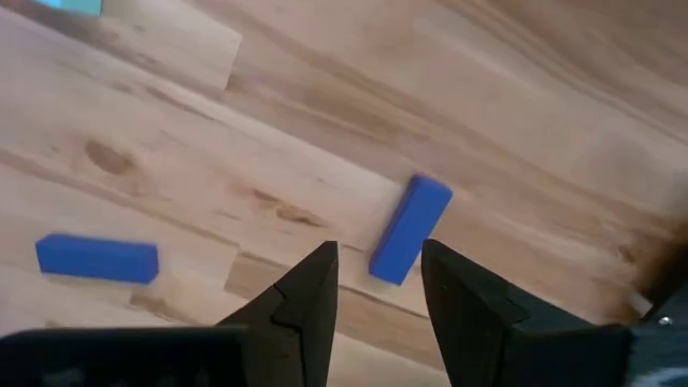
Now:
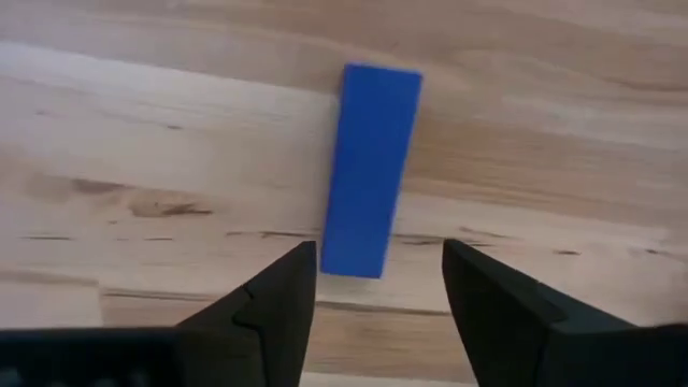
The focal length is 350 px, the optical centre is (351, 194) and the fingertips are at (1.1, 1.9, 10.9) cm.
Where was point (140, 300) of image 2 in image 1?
[256, 262]
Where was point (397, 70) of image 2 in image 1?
[440, 184]
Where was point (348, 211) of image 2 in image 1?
[396, 246]
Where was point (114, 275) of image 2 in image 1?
[250, 244]
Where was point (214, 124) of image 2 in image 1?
[340, 184]
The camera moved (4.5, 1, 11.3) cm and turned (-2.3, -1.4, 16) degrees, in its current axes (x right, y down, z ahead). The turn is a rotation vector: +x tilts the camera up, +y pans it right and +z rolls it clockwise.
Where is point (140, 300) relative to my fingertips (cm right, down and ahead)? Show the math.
Match in image 1: (256, 262)
Lens distortion: small
Without the rotation = (256, 262) rotated by (2.3, 1.4, -16) degrees = (286, 269)
Parallax in x = 286 − 140 = 146 px
Pixels from centre = 286 − 351 = -65 px
Depth = (focal length × move right − pixels from centre × move ahead) ÷ parallax = (350 × 4.5 − (-65) × 11.3) ÷ 146 = (1575 − (-734.5)) ÷ 146 = 2309.5 ÷ 146 = 15.8 cm
Right of the camera ≈ -9.7 cm
Down from the camera ≈ 4.8 cm
Offset = (right, down, depth) − fingertips = (-9.7, 4.8, 15.8) − (1.1, 1.9, 10.9) = (-10.8, 2.9, 4.9) cm
Between the fingers? no
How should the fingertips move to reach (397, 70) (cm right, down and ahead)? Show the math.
Match in image 1: (440, 184)
Lens distortion: small
Without the rotation = (440, 184) rotated by (2.3, 1.4, -16) degrees = (441, 144)
Parallax in y = 144 − 70 = 74 px
Pixels from centre = 144 − 194 = -50 px
Depth = (focal length × move down − pixels from centre × move ahead) ÷ parallax = (350 × 1 − (-50) × 11.3) ÷ 74 = (350 − (-565)) ÷ 74 = 915 ÷ 74 = 12.4 cm
Right of the camera = (x − centre x) × depth ÷ focal length = (397 − 351) × 12.4 ÷ 350 = 1.6 cm
Down from the camera = (y − centre y) × depth ÷ focal length = (70 − 194) × 12.4 ÷ 350 = -4.4 cm
Offset = (right, down, depth) − fingertips = (1.6, -4.4, 12.4) − (1.1, 1.9, 10.9) = (0.5, -6.3, 1.5) cm
Between the fingers? no
